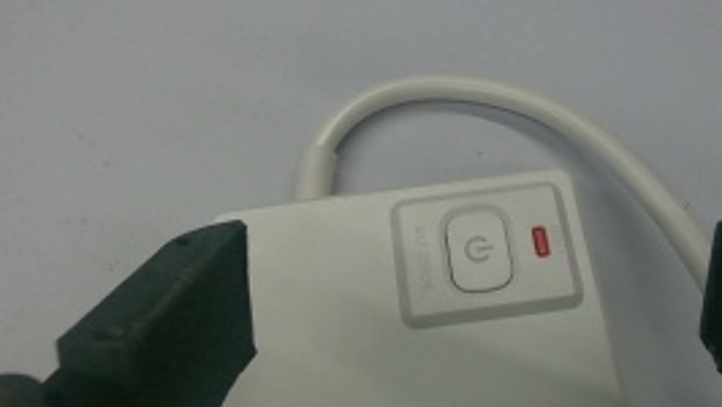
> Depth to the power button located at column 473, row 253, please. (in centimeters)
About 12.5 cm.
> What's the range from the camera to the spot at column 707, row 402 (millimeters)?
About 130 mm.
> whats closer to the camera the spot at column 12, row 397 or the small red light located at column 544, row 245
The spot at column 12, row 397.
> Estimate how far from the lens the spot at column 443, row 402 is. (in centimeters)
About 11.6 cm.
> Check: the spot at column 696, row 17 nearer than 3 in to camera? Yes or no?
No.
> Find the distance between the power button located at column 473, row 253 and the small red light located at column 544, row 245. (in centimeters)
About 1.5 cm.
